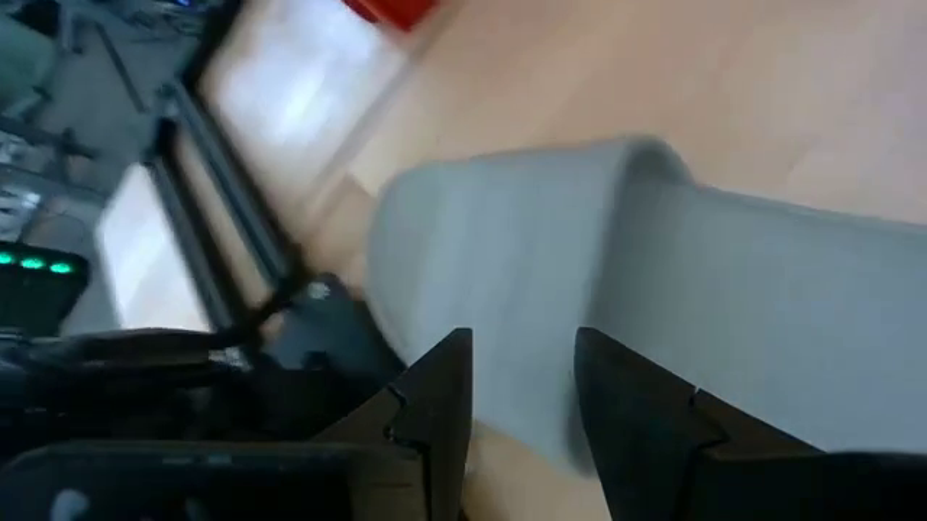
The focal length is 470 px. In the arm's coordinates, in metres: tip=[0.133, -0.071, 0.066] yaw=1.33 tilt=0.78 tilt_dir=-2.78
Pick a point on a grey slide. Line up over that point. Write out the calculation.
Grey slide: pixel (536, 243)
Where the gripper would land: (539, 352)
Offset right in the image ≈ -0.001 m
Offset up in the image ≈ 0.032 m
Image right, in the arm's axes = (cos(yaw), sin(yaw)) = (cos(1.33), sin(1.33)) = (0.238, 0.971)
Image up, in the arm's axes = (-sin(yaw), cos(yaw)) = (-0.971, 0.238)
Move = offset right × image right + offset up × image up = -0.001 × (0.238, 0.971) + 0.032 × (-0.971, 0.238) = (-0.031, 0.007) m
New position = tip + move = (0.133, -0.071) + (-0.031, 0.007) = (0.102, -0.064) m
Distance to move = √((-0.031)² + 0.007²) = 0.032 m
Lined up before moving (within 0.02 m)? 0.032 ≥ 0.02, so no
